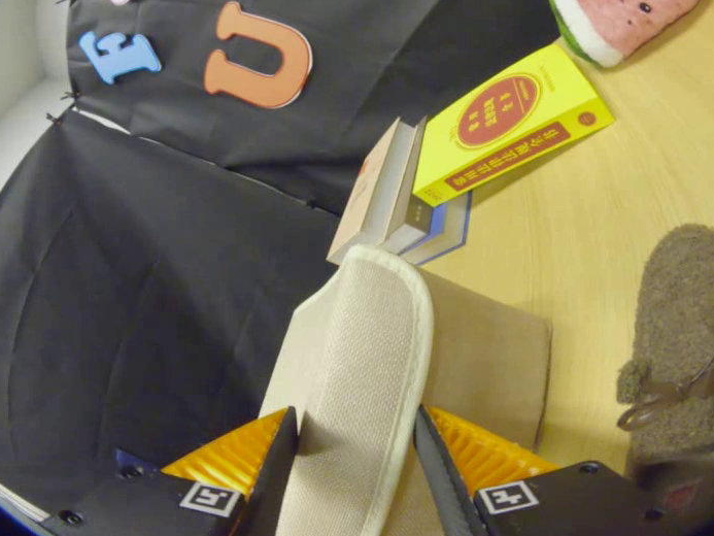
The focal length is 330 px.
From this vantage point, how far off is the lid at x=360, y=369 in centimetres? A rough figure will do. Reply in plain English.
The range from the camera to the lid at x=360, y=369 is 13 cm.
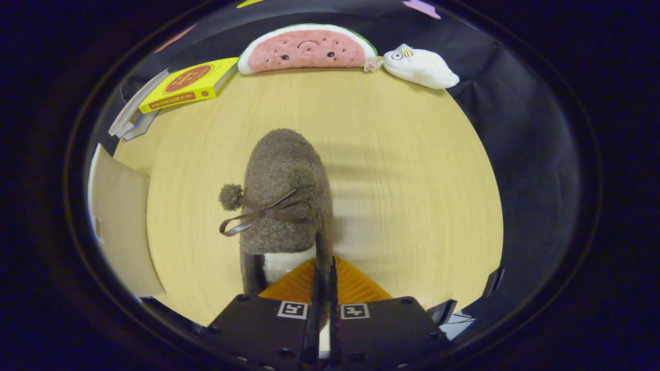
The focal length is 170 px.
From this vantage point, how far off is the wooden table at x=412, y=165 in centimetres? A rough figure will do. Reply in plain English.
The range from the camera to the wooden table at x=412, y=165 is 22 cm.
